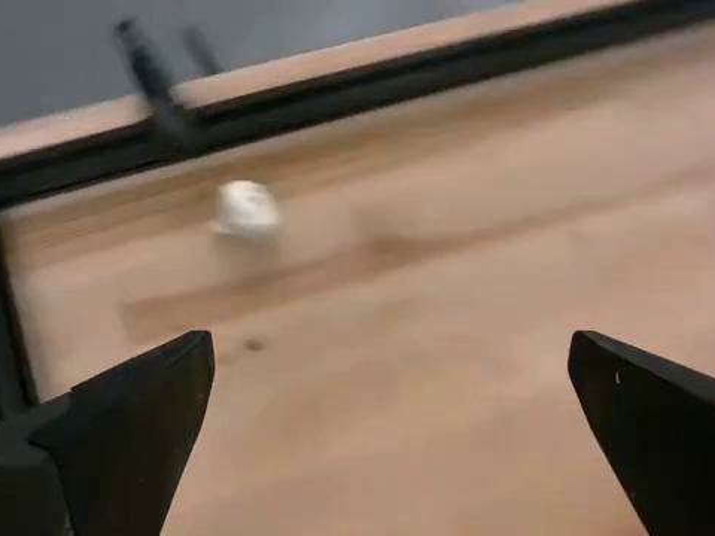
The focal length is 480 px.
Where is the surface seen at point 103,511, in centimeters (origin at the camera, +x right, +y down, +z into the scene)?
(-3.6, 3.5, 6.8)

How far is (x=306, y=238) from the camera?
281 mm

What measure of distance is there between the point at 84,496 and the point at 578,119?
322 millimetres

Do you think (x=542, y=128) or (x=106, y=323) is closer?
(x=106, y=323)

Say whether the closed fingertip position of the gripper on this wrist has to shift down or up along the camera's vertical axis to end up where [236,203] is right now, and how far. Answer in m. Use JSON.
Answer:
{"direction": "up", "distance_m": 0.055}

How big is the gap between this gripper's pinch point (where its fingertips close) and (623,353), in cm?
4.5

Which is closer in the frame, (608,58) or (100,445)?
(100,445)

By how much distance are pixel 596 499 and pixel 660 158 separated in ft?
0.690

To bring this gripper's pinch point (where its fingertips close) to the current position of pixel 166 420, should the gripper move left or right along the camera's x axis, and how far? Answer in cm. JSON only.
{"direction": "left", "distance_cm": 4.3}

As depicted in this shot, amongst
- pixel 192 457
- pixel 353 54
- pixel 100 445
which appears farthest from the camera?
pixel 353 54

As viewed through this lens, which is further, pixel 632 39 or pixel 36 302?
pixel 632 39

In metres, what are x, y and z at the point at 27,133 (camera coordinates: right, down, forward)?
(-0.190, -0.078, 0.274)

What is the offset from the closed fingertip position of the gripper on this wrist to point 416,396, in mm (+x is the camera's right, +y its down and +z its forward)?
(24, 53, 163)

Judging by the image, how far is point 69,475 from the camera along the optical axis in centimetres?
6.1

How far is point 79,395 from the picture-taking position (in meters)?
0.073

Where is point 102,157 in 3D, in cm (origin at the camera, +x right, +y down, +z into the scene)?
(-14.3, -6.2, 26.8)

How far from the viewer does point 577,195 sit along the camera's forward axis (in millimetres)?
296

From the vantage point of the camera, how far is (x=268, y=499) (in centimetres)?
25.9

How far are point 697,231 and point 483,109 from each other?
15.3 centimetres

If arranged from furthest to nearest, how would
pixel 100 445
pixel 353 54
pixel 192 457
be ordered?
1. pixel 353 54
2. pixel 192 457
3. pixel 100 445

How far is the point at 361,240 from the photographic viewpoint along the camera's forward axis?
0.929 ft

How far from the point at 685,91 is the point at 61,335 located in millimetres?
409

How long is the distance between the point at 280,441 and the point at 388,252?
12.2 cm

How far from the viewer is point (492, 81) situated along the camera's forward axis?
0.995 ft

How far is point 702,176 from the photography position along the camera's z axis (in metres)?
0.304

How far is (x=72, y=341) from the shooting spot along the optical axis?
264 mm

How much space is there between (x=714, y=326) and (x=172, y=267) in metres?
0.324
